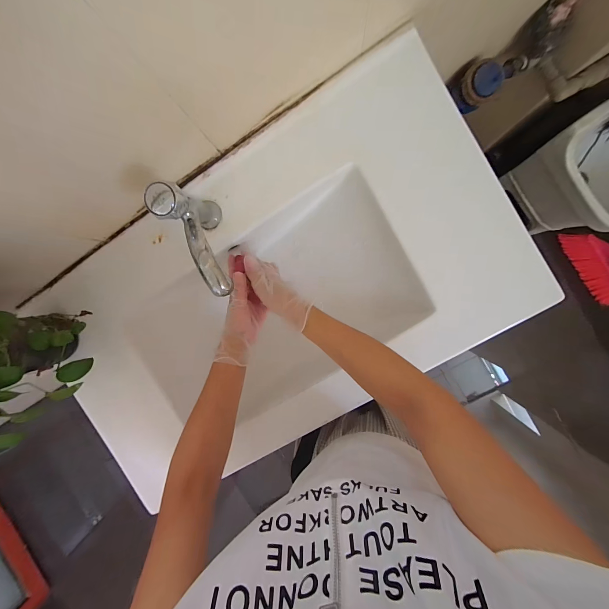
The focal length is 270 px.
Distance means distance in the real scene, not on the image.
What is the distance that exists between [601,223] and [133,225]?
1.13 meters

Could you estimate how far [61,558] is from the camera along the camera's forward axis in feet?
4.61

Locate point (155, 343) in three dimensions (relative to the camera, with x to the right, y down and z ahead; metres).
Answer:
(-0.263, 0.069, 0.486)

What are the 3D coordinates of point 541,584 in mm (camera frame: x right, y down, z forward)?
(131, 155, 152)

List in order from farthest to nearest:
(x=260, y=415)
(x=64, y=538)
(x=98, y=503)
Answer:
(x=98, y=503) → (x=64, y=538) → (x=260, y=415)

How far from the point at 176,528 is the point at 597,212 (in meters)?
1.14

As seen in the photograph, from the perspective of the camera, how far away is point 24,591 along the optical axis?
121.2 cm

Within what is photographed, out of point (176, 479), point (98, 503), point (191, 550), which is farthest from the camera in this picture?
point (98, 503)

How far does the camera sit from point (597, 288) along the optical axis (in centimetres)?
106.9

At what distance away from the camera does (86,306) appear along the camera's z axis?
48.1cm

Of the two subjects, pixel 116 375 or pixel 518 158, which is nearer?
pixel 116 375

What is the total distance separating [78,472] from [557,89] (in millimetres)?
2536

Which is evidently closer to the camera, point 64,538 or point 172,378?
point 172,378

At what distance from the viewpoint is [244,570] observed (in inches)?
8.61

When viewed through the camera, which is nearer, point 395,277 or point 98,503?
point 395,277

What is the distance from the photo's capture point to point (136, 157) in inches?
14.14

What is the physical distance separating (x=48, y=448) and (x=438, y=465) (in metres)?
2.08

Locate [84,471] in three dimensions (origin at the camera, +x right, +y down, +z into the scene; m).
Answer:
(-1.274, 0.964, 1.587)

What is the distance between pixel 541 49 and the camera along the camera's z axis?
0.57m

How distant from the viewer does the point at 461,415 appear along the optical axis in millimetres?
258

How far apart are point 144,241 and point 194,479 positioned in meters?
0.37

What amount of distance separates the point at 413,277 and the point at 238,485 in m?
0.44

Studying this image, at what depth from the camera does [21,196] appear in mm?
466
